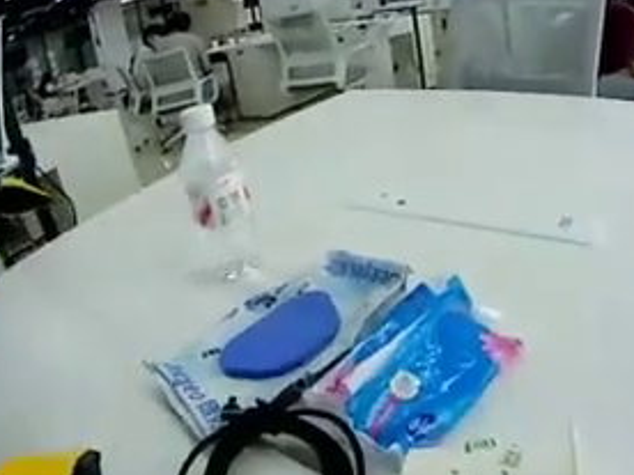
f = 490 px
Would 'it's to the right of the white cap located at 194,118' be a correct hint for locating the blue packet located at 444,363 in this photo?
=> Yes.
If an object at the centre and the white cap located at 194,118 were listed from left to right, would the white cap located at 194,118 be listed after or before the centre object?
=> Before.
